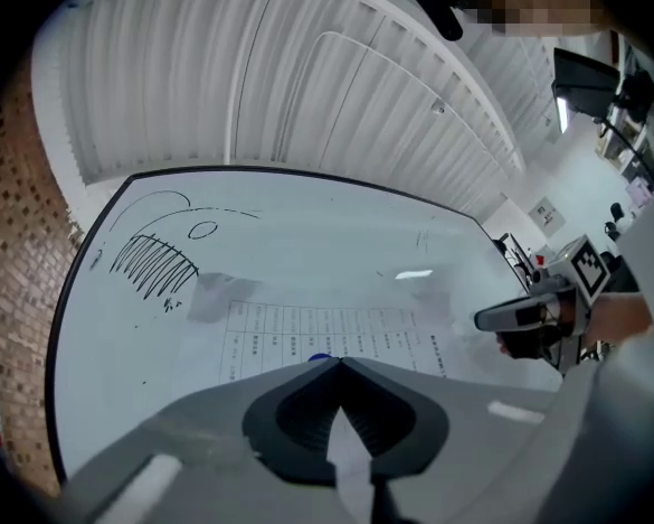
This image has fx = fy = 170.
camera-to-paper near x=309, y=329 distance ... 6 inches.
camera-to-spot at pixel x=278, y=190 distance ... 10 inches.
